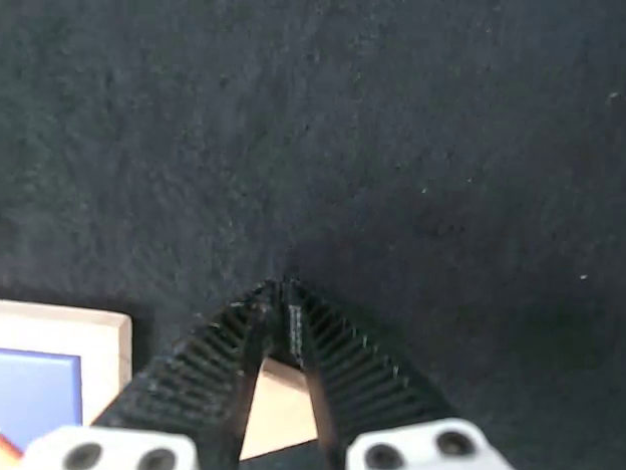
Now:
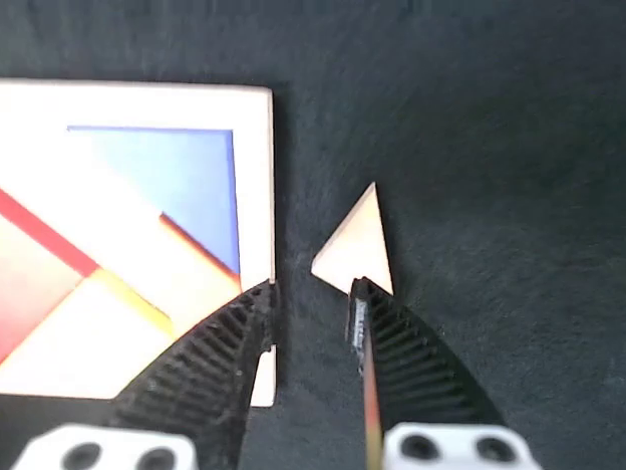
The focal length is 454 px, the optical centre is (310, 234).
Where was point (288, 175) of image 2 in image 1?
hidden
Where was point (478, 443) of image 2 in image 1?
on the gripper
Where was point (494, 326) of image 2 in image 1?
out of view
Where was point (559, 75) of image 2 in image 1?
[425, 324]
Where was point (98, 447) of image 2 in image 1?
on the gripper
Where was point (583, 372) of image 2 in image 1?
out of view
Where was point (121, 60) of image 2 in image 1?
out of view
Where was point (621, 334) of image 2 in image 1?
out of view
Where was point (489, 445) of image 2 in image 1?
on the gripper
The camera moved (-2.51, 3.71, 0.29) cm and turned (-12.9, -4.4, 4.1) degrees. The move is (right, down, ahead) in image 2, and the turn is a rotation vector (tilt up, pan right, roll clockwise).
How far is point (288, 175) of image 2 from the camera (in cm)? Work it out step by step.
In image 1: hidden, so can't triangulate
Estimated depth ~ 14.2 cm
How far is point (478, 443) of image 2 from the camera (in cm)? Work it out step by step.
In image 1: it moves with the camera, so can't triangulate
Estimated depth ~ 7.6 cm
